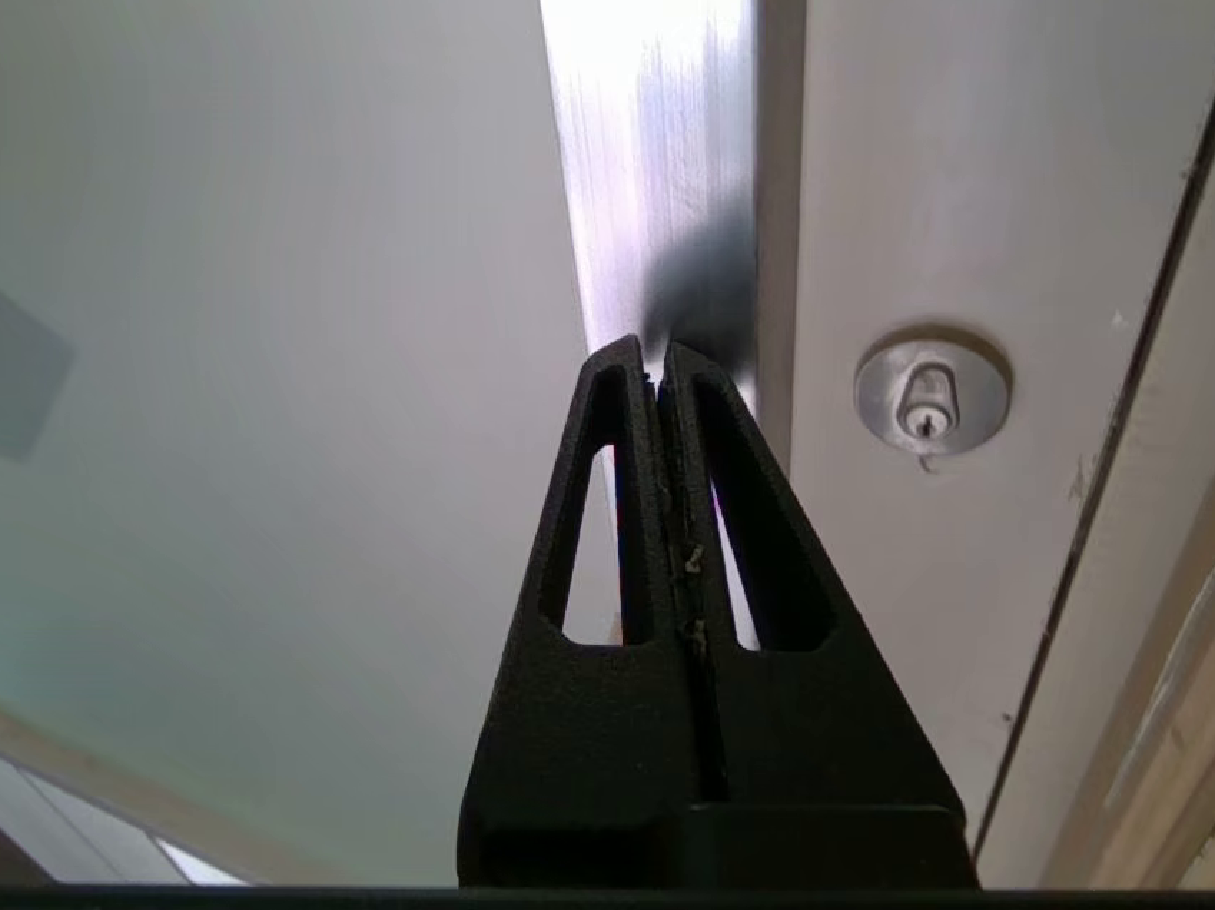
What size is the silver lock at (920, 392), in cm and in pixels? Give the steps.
Real size ~ 4.8 cm
Edges: (855, 392), (1009, 392)
Apparent size = 1009 - 855 = 154 px
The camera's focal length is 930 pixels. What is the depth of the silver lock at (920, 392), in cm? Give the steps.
Distance from the camera = focal length * real size / apparent size = 930 * 4.8 / 154 = 29.0 cm
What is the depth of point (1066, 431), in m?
0.297
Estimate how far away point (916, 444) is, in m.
0.315
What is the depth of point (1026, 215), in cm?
26.1
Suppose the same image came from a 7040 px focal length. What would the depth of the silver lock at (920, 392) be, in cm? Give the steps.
Distance from the camera = focal length * real size / apparent size = 7040 * 4.8 / 154 = 219.4 cm
